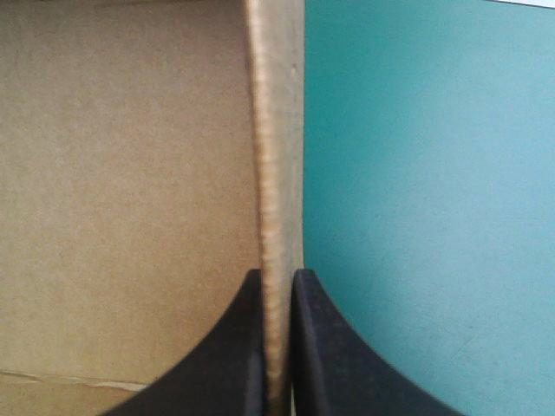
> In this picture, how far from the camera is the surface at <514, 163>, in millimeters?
The camera is 359 millimeters from the surface at <514, 163>.
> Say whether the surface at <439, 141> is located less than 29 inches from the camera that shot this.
yes
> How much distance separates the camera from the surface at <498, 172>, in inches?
Looks like 14.2 inches.
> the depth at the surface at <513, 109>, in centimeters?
It's about 37.5 centimeters away.
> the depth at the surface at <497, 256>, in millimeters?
Close to 338 millimeters.
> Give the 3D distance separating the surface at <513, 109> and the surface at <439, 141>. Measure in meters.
Straight line: 0.067 meters.
